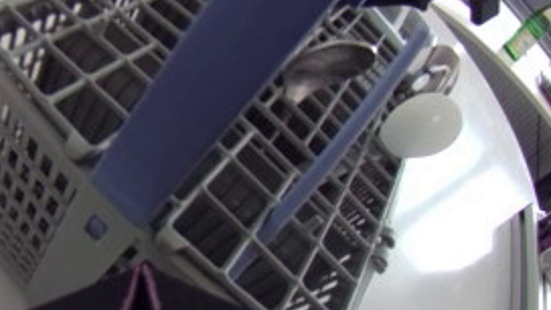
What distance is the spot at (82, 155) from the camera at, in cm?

The depth is 11.5 centimetres.

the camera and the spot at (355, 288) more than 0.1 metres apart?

Yes.

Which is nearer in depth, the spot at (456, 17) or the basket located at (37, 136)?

The basket located at (37, 136) is closer to the camera.

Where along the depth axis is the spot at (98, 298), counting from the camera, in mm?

Roughly 75 millimetres from the viewpoint.

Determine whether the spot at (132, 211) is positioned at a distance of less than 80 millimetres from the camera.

No.

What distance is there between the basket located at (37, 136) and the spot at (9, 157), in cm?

My estimate is 3.1 centimetres.

